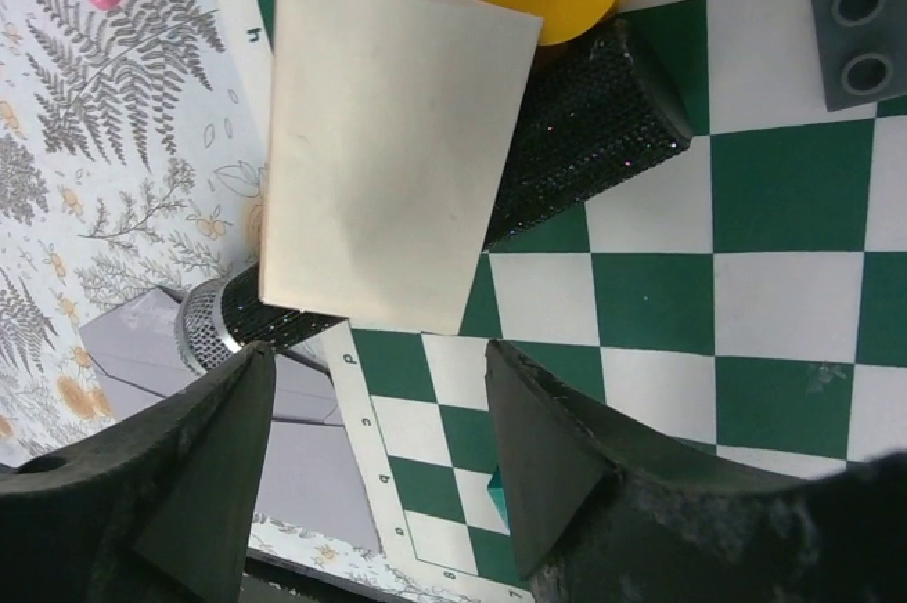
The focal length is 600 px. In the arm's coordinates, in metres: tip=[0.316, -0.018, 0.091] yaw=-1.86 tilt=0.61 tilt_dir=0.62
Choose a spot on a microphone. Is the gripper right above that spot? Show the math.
Microphone: at (603, 125)
Spot straight below the gripper: (442, 284)
Gap right in the image ≈ 0.036 m
Gap up in the image ≈ 0.049 m
Image right, in the arm's axes = (cos(yaw), sin(yaw)) = (cos(-1.86), sin(-1.86)) = (-0.285, -0.958)
Image up, in the arm's axes = (-sin(yaw), cos(yaw)) = (0.958, -0.285)
Move = gap right · image right + gap up · image up = 0.036 · (-0.285, -0.958) + 0.049 · (0.958, -0.285) = (0.037, -0.048) m
Target = tip + move = (0.316, -0.018) + (0.037, -0.048) = (0.353, -0.066) m
Distance to move = √(0.037² + (-0.048)²) = 0.061 m
Lined up (within 0.02 m)? 0.061 ≥ 0.02, so no
